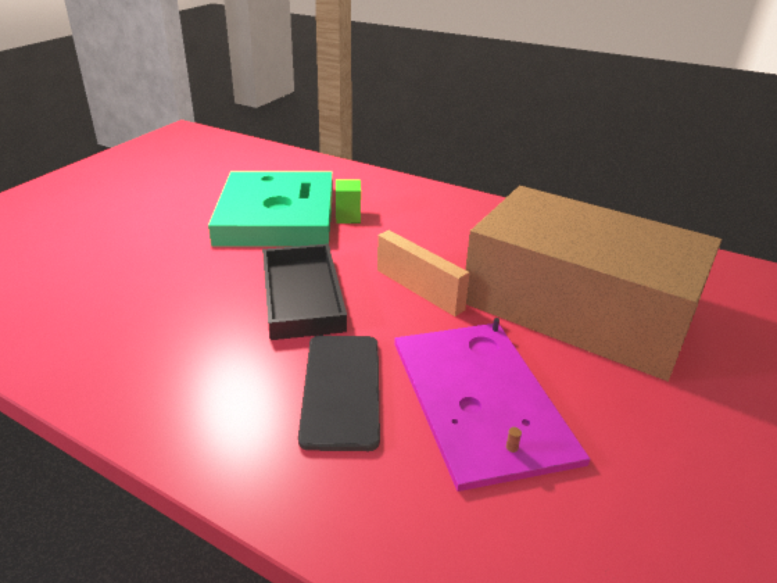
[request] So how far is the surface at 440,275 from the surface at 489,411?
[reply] ~17 centimeters.
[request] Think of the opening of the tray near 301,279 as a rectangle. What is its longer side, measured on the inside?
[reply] ~13 centimeters.
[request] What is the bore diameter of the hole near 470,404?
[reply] ~2 centimeters.
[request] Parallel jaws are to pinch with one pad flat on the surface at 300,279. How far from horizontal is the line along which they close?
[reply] ~90°.
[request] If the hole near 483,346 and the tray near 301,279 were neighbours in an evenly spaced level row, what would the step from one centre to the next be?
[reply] ~21 centimeters.
